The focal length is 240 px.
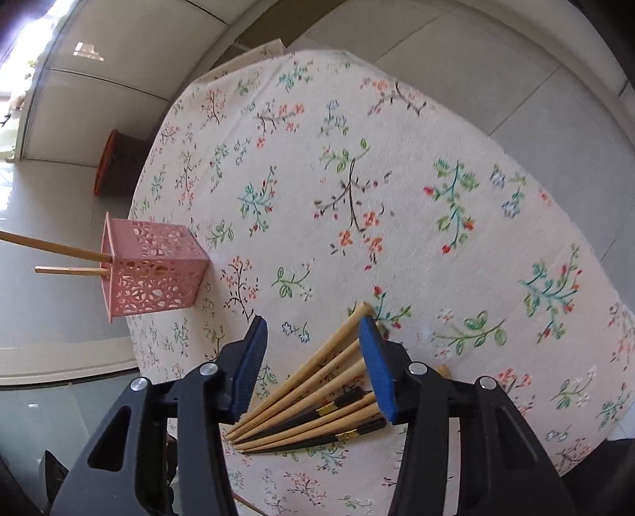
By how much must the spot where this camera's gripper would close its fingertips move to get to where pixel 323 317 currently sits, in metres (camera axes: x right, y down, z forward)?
(0.006, 0.001, 0.033)

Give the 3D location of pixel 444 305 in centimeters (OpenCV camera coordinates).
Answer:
(7.3, 2.4, 12.1)

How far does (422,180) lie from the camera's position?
0.417ft

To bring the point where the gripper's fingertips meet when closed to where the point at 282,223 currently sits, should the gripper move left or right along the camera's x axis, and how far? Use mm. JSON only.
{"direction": "left", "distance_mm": 24}

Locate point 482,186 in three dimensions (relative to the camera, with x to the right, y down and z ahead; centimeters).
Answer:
(9.5, -4.2, 10.8)

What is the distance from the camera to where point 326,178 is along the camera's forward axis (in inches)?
6.32

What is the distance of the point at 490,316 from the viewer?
0.11 metres

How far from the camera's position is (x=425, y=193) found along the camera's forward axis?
126mm

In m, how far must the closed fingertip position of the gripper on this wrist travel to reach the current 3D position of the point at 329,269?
0.04

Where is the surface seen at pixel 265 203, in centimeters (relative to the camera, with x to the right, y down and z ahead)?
(-3.8, -4.6, 18.9)

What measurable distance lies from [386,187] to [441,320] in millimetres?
85

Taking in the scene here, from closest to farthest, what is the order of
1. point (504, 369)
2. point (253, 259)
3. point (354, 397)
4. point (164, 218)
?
point (504, 369), point (354, 397), point (253, 259), point (164, 218)

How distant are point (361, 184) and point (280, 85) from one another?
0.450 feet

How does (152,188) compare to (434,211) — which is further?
(152,188)

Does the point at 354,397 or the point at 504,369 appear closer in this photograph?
the point at 504,369

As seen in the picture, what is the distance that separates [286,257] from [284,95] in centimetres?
14.7

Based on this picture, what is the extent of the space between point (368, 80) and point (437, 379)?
0.19 metres

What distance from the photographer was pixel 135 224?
0.20 meters

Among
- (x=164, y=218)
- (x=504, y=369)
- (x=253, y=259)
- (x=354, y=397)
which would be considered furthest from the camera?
(x=164, y=218)

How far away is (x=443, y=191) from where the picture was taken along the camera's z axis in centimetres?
12.1

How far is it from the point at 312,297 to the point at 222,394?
0.10 m

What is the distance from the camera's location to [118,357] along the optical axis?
1.255 feet

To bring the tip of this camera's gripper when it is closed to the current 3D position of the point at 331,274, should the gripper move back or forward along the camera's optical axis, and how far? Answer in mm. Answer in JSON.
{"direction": "forward", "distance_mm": 30}

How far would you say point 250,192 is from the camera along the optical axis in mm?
199

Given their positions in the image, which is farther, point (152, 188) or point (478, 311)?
point (152, 188)

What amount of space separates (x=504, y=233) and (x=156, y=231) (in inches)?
11.24

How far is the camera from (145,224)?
8.22 inches
